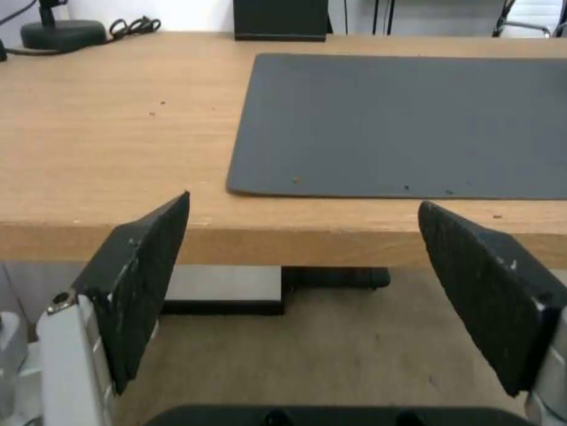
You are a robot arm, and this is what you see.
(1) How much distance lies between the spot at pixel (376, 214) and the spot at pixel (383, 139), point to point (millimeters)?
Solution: 97 mm
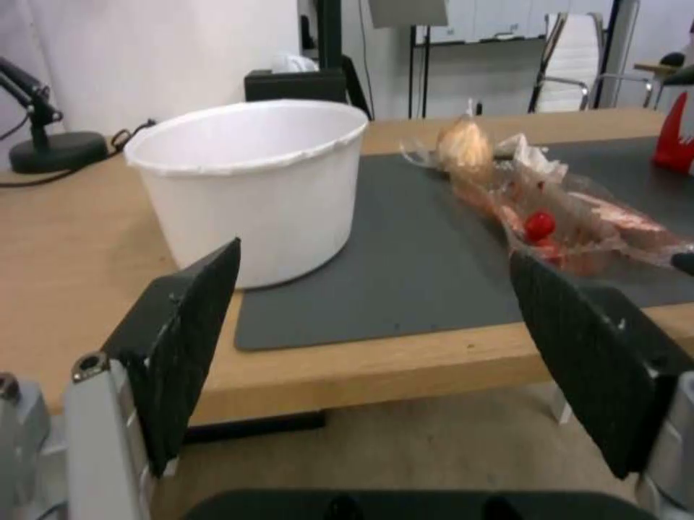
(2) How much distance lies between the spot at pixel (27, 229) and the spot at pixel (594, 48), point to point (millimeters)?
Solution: 3200 mm
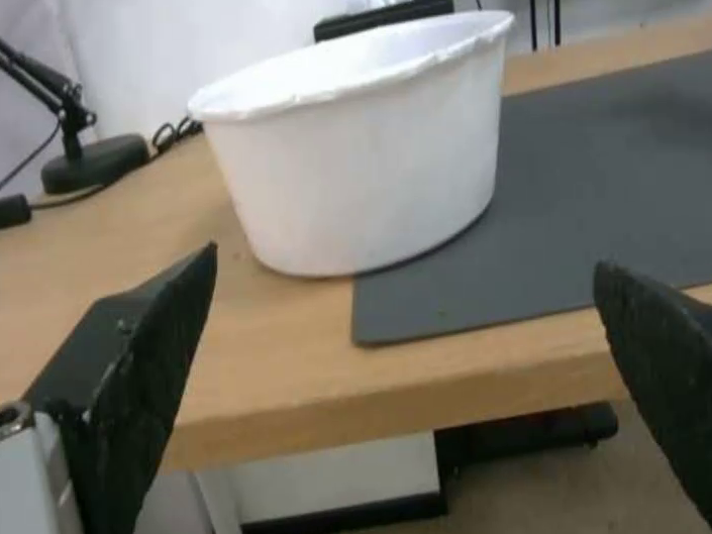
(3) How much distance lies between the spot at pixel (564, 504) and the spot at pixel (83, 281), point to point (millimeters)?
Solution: 1035 mm
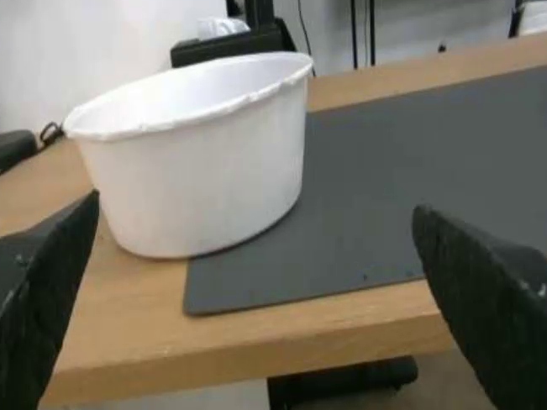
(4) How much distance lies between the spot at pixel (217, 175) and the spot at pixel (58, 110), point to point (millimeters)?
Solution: 709 mm
